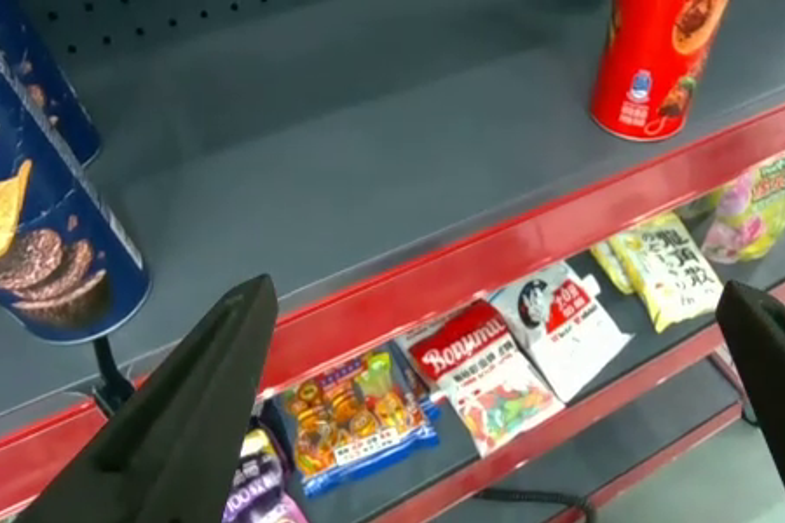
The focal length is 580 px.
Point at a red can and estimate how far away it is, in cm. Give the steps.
Location: (662, 28)
Edges: (606, 53), (698, 74)
Span in pixels = sqrt((698 - 606)^2 + (74 - 53)^2) = 94 px
Physical span: about 5.8 cm
Depth = focal length * physical span / span in pixels = 580 * 5.8 / 94 = 35.8 cm
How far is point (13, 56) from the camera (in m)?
0.32
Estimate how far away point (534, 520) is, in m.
1.05
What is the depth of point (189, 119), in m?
0.40
